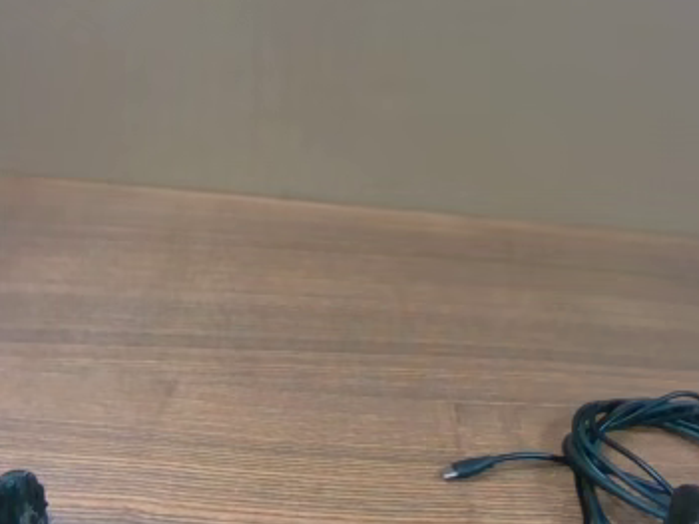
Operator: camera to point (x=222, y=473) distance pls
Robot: 31.8 cm from the camera.
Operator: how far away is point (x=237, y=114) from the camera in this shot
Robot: Maybe 58.3 cm.
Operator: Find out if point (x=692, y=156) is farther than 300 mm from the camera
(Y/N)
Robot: Y
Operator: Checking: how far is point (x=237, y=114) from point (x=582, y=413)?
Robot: Approximately 38.7 cm.
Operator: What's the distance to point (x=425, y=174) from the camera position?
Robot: 60.9 cm or so.
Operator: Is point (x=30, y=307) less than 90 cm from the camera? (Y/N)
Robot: Y
